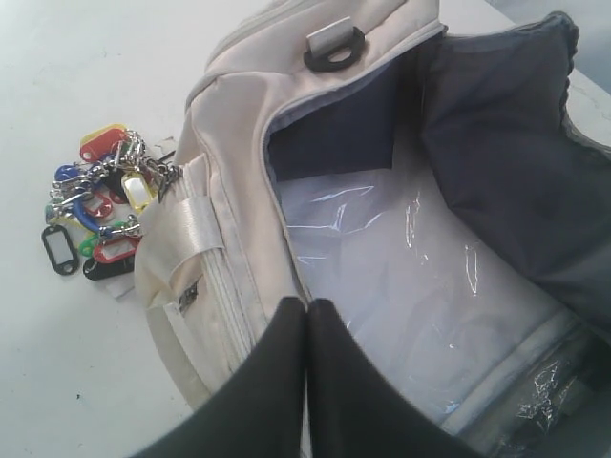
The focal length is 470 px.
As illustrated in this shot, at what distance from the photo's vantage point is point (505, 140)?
0.421 meters

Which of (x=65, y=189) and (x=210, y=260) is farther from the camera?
(x=65, y=189)

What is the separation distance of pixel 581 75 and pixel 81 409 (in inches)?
25.31

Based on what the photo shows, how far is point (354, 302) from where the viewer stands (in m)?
0.398

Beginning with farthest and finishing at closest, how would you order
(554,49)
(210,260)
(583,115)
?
(583,115), (554,49), (210,260)

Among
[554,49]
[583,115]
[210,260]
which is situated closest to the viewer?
[210,260]

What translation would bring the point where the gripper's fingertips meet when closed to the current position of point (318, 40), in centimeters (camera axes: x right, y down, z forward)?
(0.9, -13.3, 16.3)

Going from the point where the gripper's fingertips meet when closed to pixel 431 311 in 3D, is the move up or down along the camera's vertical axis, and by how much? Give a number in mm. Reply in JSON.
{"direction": "down", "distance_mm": 56}

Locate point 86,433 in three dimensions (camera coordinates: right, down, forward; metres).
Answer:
(-0.164, 0.169, 0.357)

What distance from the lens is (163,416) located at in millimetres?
367

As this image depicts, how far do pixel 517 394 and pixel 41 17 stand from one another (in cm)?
58.1

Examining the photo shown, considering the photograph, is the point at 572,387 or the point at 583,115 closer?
the point at 572,387

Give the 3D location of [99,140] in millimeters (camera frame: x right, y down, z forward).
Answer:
(-186, -62, 430)

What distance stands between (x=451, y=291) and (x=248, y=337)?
0.228 meters

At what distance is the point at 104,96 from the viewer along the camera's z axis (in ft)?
1.552

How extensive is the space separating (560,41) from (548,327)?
0.231m

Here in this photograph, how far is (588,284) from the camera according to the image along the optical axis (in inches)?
13.63

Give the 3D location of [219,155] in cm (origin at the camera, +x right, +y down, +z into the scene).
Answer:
(-5.0, -3.1, 27.3)

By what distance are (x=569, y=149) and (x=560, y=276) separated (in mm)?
158

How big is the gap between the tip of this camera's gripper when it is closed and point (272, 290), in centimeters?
13.6

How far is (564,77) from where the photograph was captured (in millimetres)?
399

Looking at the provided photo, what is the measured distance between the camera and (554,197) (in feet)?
1.330

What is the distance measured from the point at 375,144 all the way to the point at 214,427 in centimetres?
34.8

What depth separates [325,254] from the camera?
1.340 feet

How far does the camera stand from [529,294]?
414 millimetres

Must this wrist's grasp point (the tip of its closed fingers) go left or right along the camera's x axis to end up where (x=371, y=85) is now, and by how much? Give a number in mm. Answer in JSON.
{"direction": "right", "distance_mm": 49}
